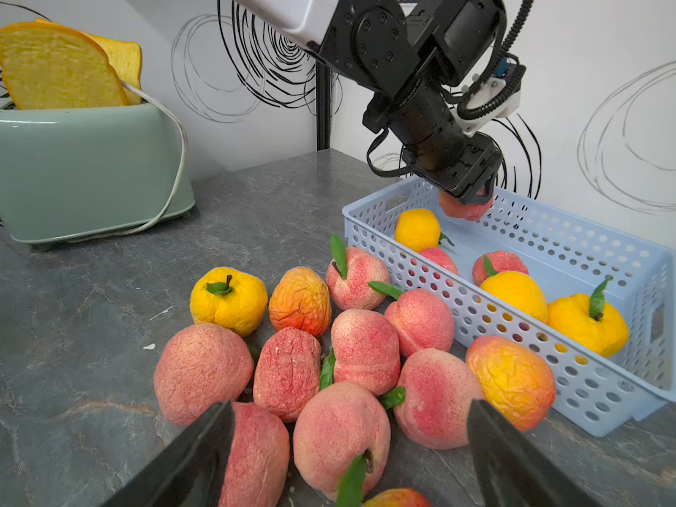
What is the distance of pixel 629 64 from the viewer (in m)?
0.385

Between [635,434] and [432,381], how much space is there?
213 millimetres

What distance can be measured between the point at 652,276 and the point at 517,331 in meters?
0.253

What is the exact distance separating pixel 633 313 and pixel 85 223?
725mm

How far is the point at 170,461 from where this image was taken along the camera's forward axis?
0.069m

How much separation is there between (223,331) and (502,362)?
0.234 m

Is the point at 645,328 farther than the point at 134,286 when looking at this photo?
No

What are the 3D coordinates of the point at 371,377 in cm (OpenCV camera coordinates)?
(2.8, 9.5, 23.2)

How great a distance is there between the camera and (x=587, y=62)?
1.369 feet

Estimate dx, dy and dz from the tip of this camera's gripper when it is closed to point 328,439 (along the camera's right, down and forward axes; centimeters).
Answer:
(-1.1, 5.8, 8.3)

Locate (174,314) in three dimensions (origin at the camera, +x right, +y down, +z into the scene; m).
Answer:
(-0.188, 0.066, 0.337)

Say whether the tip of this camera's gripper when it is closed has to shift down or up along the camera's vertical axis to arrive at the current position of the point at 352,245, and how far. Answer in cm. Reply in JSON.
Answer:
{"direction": "up", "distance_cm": 6.1}

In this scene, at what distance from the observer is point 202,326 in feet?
0.792

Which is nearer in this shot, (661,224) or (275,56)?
(661,224)

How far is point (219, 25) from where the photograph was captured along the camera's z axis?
0.598m

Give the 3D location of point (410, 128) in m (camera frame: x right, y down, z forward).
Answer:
(0.072, -0.116, 0.279)

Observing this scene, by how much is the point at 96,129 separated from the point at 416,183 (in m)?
0.449

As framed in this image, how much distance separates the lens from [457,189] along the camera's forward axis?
0.314 m

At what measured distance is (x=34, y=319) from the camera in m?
0.326

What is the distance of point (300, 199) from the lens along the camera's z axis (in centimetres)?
57.4

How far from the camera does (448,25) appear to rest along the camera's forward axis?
0.792ft

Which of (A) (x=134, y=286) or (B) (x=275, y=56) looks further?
(B) (x=275, y=56)

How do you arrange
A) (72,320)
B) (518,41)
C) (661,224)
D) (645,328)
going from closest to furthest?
(645,328)
(72,320)
(661,224)
(518,41)

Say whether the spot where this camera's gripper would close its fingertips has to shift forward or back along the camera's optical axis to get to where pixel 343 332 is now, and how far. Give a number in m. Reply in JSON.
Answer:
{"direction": "forward", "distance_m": 0.144}

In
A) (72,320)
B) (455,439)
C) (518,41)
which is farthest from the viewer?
(518,41)

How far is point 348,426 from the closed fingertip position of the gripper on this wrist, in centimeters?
10.2

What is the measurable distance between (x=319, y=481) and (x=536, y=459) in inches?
5.94
